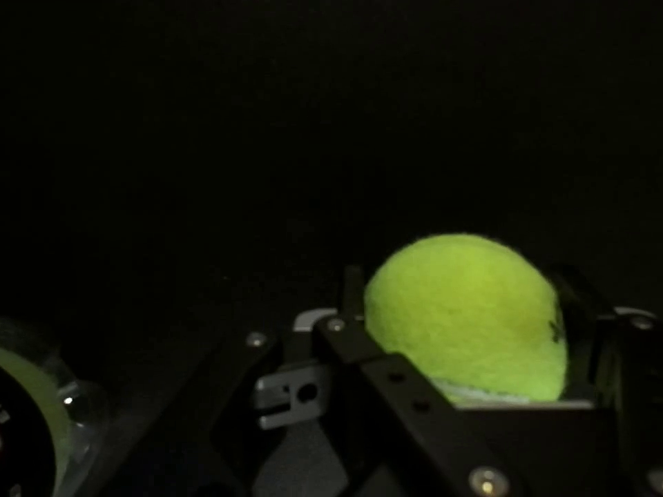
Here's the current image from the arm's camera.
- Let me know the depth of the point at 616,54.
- 191mm.
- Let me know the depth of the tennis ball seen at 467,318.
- 135mm.
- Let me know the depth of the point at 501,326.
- 133mm.
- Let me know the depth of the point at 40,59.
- 188mm.
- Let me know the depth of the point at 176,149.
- 191mm.
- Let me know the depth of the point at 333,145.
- 191mm.
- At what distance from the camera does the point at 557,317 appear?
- 149mm.
